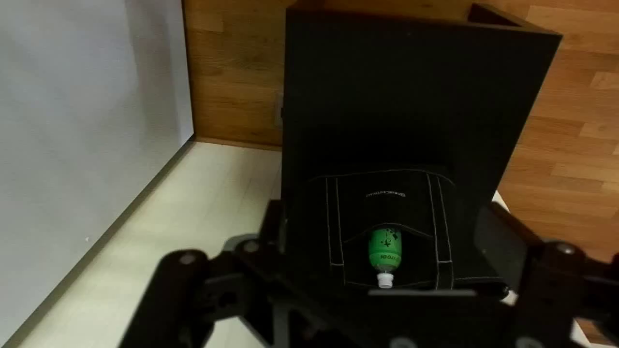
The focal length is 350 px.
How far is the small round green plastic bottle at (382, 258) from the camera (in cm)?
64.5
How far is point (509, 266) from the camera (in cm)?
13.3
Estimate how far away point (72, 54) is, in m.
0.695
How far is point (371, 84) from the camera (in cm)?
76.5
